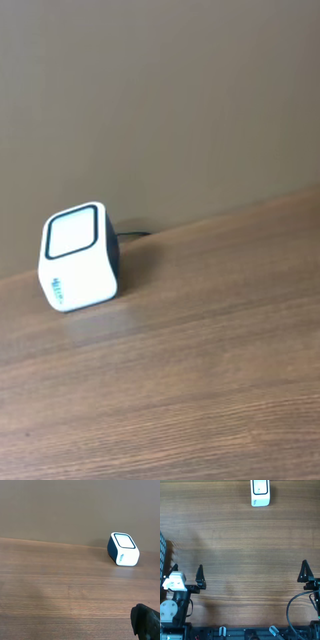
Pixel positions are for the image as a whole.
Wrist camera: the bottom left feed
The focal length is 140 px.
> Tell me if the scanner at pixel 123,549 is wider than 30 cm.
No
